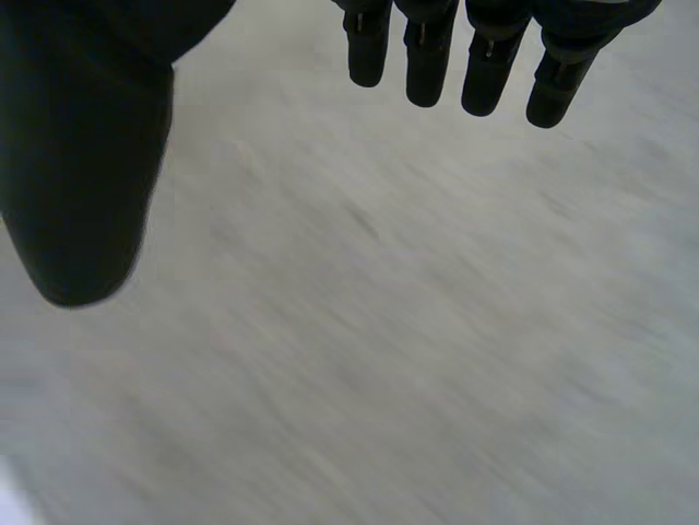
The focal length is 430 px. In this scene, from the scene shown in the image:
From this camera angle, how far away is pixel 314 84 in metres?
0.696

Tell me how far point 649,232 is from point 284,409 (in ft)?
2.133

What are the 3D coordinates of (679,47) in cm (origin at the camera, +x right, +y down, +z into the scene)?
(62.8, -39.7, 80.1)

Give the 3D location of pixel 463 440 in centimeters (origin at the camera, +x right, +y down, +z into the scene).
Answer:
(16.6, 25.5, 60.3)

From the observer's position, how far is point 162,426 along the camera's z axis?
0.563 m

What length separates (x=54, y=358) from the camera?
0.565m

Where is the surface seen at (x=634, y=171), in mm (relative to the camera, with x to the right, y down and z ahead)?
(494, -150, 731)

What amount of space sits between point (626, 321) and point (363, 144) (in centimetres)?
49.8

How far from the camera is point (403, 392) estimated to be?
60.8cm

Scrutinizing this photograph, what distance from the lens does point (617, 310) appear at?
67.2 cm

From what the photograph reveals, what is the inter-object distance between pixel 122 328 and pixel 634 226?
31.70 inches

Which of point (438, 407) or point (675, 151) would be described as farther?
point (675, 151)

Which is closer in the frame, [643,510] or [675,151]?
[643,510]

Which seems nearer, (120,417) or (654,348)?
(120,417)

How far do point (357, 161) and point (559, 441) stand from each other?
1.678 ft

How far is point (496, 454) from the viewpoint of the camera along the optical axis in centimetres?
60.3

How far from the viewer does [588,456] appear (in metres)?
0.617

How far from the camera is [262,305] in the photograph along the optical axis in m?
0.611

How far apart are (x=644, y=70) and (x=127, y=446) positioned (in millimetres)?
1044

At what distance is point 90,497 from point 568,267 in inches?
29.40

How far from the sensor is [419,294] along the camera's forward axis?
0.641 m
